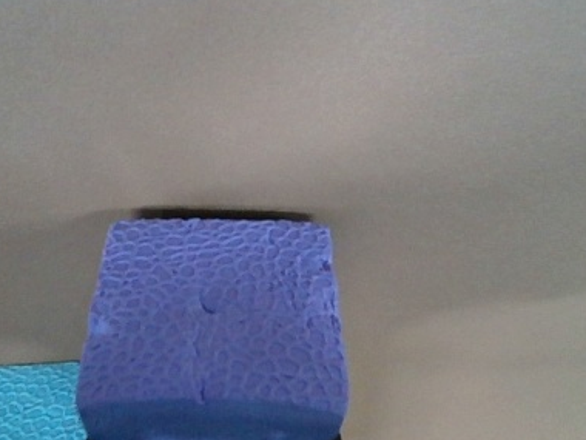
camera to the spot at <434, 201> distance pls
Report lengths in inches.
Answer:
6.8 in
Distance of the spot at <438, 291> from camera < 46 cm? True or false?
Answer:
True
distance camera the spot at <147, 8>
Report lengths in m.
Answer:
0.132 m
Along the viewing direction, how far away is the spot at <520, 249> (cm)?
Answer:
18.6 cm
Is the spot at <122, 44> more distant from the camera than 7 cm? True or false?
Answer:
True
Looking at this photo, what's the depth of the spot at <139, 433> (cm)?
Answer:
12.5 cm
